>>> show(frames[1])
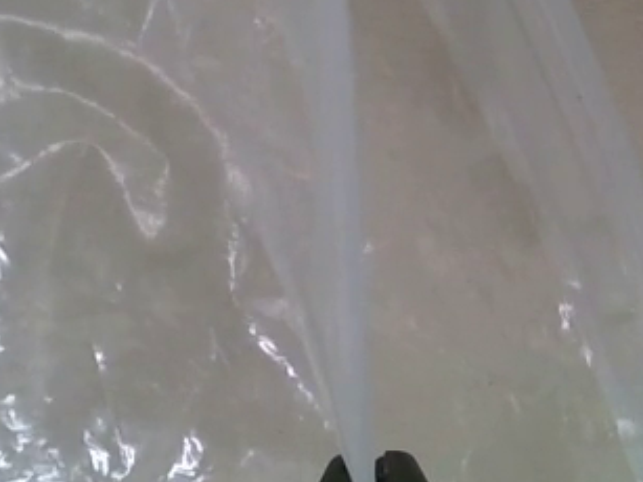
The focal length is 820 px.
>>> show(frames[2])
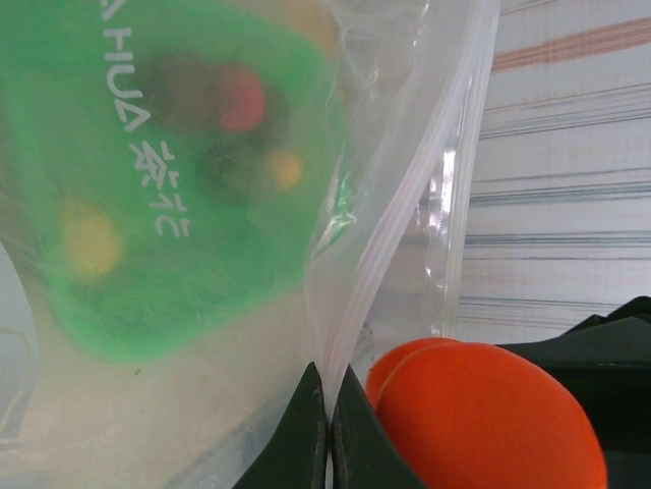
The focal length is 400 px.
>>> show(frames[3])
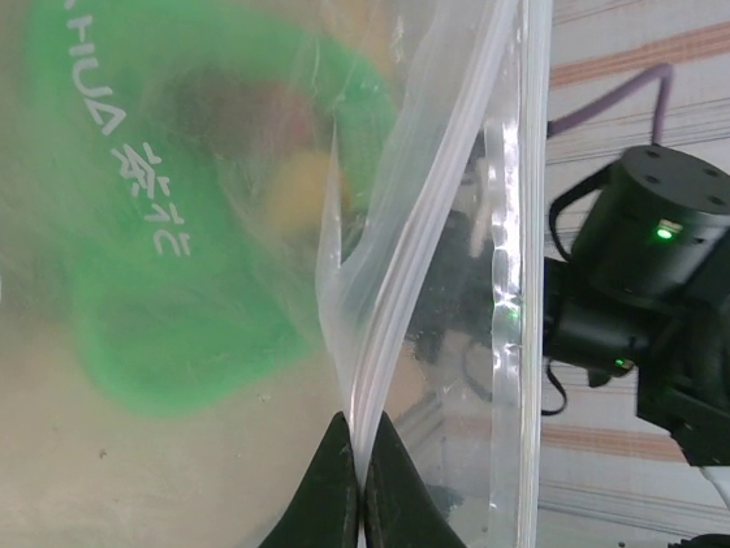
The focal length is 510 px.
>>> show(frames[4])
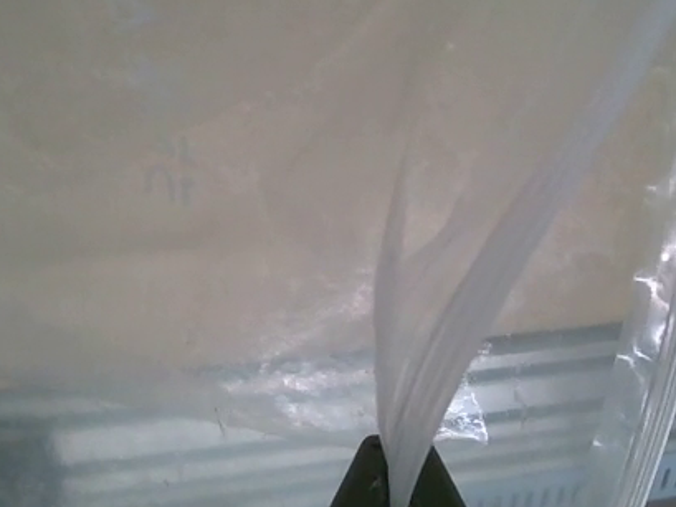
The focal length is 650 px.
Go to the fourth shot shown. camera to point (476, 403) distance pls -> Roughly 351 millimeters from the viewpoint.
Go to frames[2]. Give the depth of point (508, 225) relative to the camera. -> The camera is 687 millimeters from point (508, 225).
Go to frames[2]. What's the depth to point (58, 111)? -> Its depth is about 280 millimeters.
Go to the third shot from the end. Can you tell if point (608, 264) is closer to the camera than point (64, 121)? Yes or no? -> No.
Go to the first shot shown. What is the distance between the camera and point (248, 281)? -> 129 millimeters from the camera.
